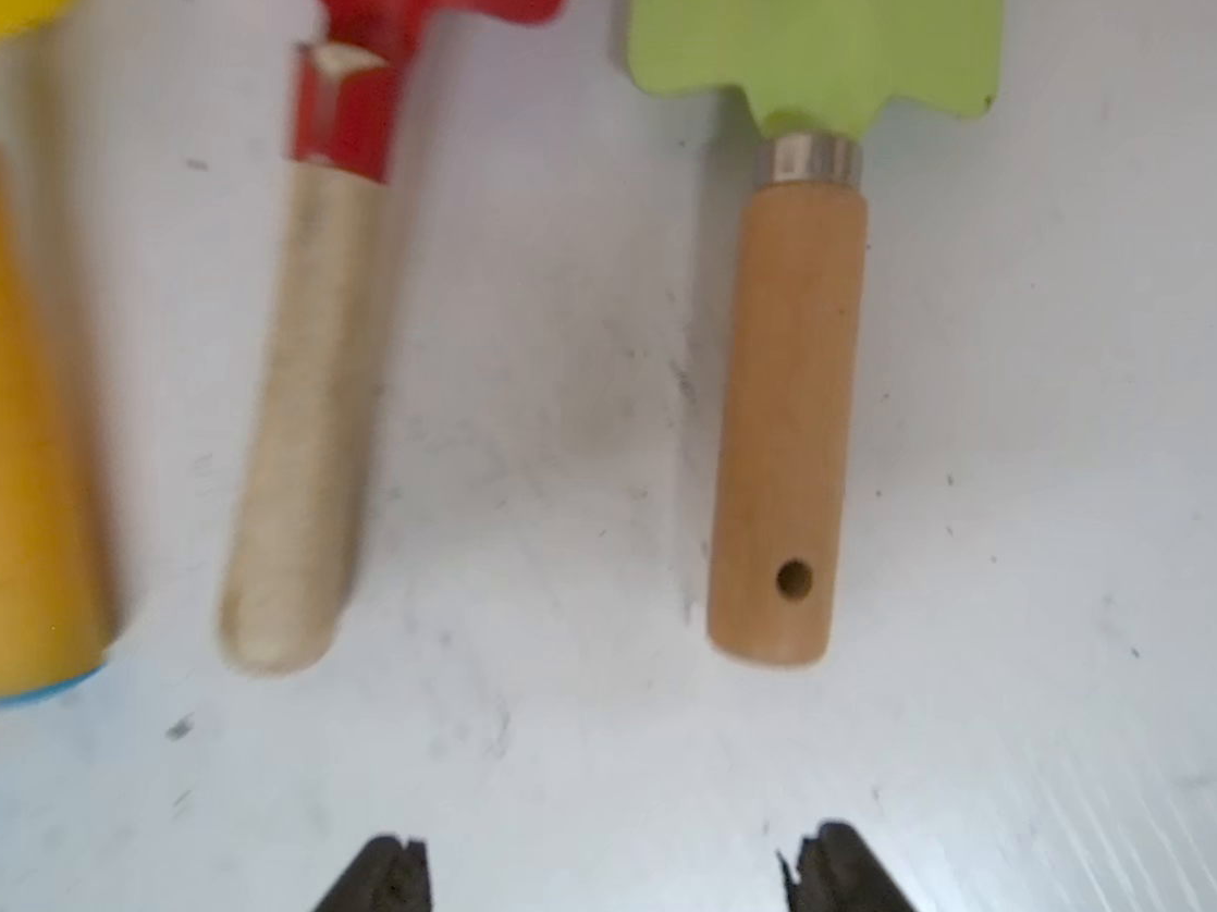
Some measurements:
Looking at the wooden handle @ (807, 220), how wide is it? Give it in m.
0.022
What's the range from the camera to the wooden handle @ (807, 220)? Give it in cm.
13.1
